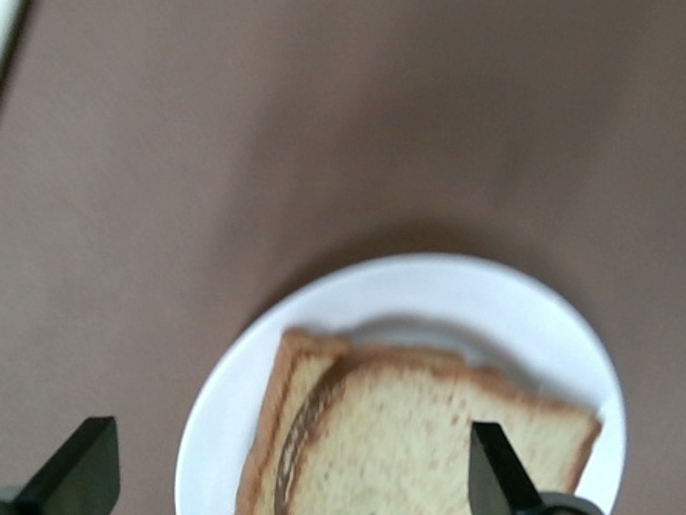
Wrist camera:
What's the range from the camera to the smaller slice at (x=261, y=447) (millimetres)? Approx. 269mm.
Give the depth of point (x=39, y=335) relative to the camera. I need it in millimetres. Approx. 283mm.
Estimate how far from the lens point (x=150, y=131) is. I need it in millimetres. Approx. 268mm.
is point (x=65, y=79) closer than 200mm to the camera No.
Find the distance between point (x=215, y=158) and the camera. I need it in millimetres. Approx. 275mm.
